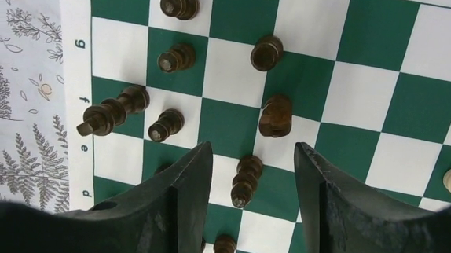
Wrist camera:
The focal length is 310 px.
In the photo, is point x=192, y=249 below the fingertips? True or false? True
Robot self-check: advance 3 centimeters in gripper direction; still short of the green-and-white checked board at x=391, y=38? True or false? True
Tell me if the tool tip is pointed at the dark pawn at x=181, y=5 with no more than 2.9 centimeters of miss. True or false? False
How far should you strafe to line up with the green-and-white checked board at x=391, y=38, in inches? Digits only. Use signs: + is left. -3.0
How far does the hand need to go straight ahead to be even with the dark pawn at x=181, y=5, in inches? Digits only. 2.3
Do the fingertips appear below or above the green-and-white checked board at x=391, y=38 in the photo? Below
